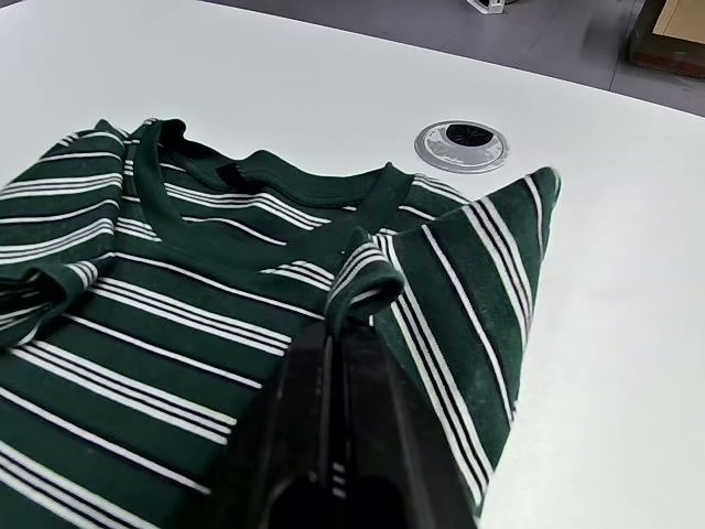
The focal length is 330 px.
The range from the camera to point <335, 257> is 14.8 cm.
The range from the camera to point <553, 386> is 13.4 cm.
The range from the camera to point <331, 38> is 32.8 cm.
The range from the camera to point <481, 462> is 10.0 cm.
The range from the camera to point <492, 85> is 26.4 cm.
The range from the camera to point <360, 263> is 11.4 cm.
